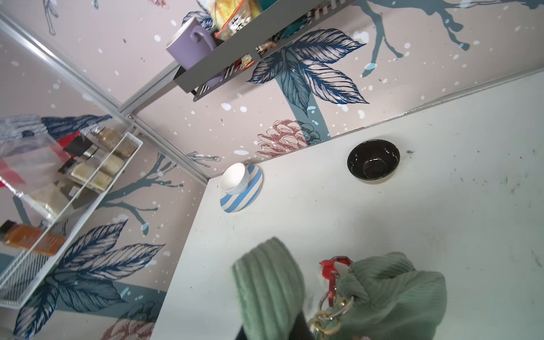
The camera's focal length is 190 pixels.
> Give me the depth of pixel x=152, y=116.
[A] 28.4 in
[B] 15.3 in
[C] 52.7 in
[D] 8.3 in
[A]
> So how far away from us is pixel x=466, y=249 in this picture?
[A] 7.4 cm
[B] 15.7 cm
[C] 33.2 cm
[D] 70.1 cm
[C]
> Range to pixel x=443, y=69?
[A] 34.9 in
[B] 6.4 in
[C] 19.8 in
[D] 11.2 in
[C]
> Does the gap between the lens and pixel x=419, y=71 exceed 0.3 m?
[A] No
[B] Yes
[B]
